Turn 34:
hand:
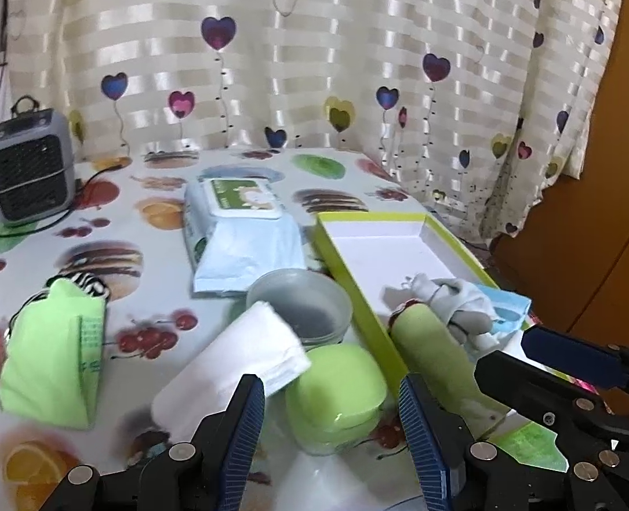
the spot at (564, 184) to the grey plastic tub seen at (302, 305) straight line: 987 millimeters.
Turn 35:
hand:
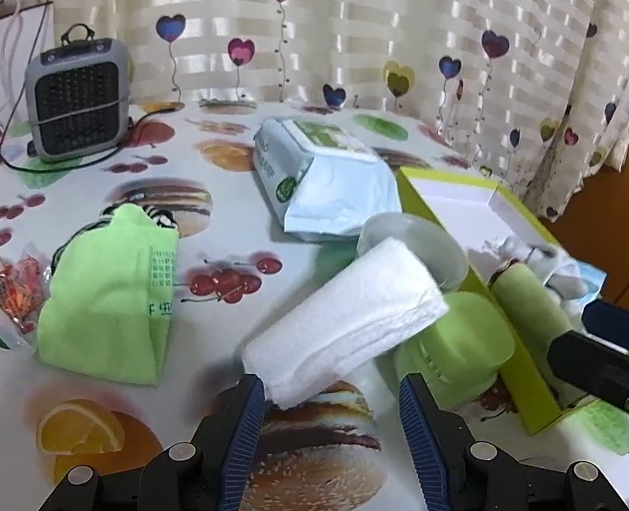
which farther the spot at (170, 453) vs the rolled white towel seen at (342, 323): The rolled white towel seen at (342, 323).
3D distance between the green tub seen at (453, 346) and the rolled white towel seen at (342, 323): 54 millimeters.
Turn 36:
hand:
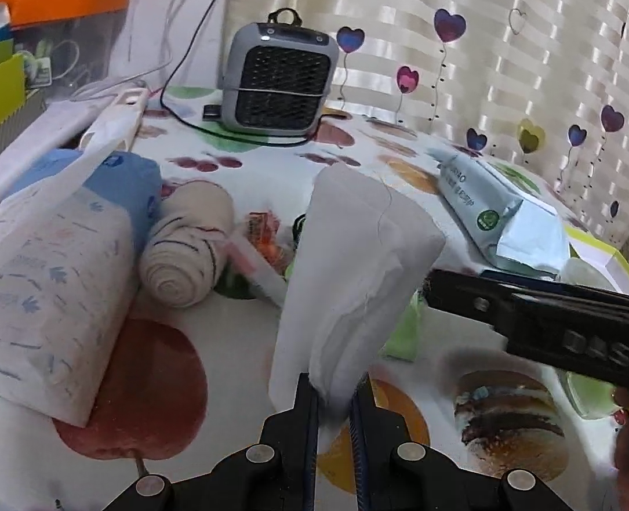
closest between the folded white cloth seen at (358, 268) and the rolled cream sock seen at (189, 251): The folded white cloth.
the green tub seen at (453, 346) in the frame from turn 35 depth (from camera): 157 millimeters.
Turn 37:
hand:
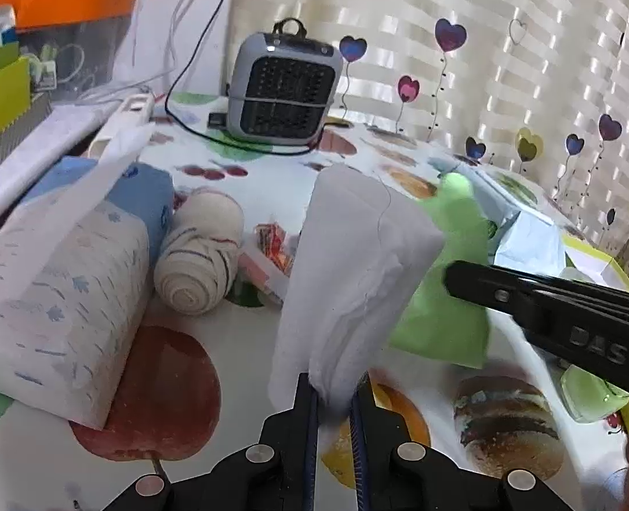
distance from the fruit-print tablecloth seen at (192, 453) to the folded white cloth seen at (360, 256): 123 millimeters.
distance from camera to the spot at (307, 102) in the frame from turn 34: 653 millimeters.
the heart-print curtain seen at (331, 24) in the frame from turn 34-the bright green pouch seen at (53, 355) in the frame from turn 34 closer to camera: The bright green pouch.
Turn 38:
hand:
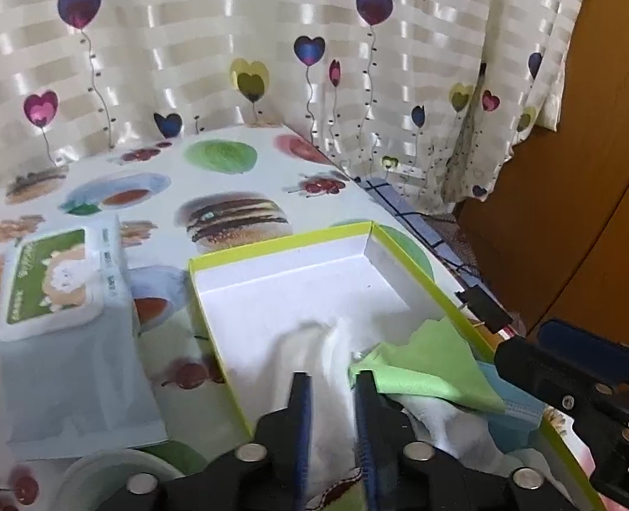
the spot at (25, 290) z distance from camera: 144 millimeters.
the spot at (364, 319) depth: 252 millimeters.
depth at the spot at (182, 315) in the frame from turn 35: 212 millimeters.
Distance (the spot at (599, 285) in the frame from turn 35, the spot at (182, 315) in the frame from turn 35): 341 millimeters.
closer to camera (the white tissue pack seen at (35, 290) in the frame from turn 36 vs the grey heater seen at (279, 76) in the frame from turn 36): The white tissue pack.
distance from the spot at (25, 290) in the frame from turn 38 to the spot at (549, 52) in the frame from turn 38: 923 millimeters.
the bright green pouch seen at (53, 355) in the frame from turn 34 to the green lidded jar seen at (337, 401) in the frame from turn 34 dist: 195 millimeters.
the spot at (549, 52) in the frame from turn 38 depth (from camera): 570 millimeters.
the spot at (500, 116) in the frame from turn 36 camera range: 610 millimeters.
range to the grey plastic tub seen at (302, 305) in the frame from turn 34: 235 millimeters.
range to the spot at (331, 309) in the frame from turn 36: 94 millimeters.
